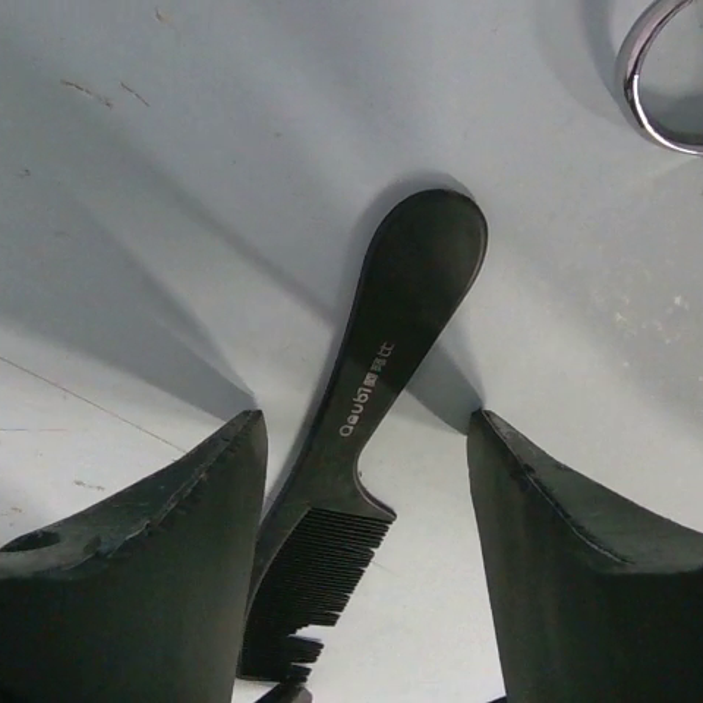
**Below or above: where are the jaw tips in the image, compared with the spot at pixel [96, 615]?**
above

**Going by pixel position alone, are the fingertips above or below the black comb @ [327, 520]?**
above

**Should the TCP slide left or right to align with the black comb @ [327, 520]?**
left

